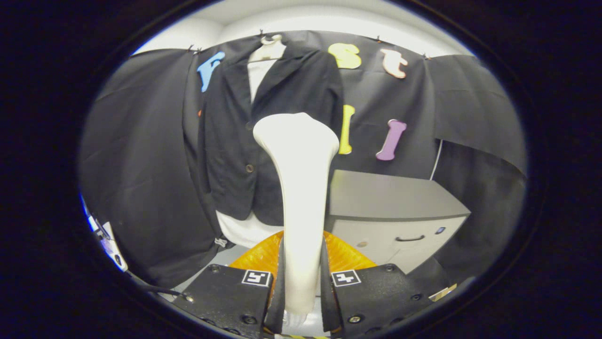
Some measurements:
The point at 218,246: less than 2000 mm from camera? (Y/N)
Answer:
Y
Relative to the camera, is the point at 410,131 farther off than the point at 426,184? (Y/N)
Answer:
Y
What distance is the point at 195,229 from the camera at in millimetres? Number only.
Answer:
925
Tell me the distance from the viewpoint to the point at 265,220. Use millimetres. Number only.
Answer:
430
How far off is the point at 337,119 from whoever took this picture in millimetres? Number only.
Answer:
368
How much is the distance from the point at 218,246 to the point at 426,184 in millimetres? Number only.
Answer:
1655
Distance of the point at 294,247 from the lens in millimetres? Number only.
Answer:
101
